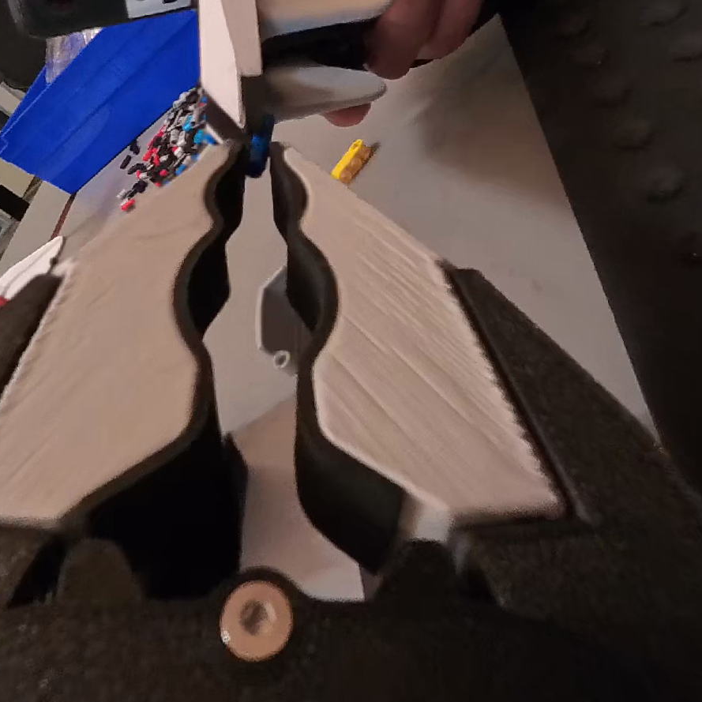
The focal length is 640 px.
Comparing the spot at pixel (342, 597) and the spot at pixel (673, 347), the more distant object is the spot at pixel (342, 597).
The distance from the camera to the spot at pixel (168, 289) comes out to 3.5 inches.
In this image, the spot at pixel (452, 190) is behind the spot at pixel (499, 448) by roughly 6.9 inches.
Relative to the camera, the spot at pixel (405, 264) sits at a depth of 3.9 inches.
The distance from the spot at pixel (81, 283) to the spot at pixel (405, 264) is 1.9 inches.
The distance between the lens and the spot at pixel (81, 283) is 3.5 inches.
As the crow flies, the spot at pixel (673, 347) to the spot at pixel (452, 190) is 4.8 inches.
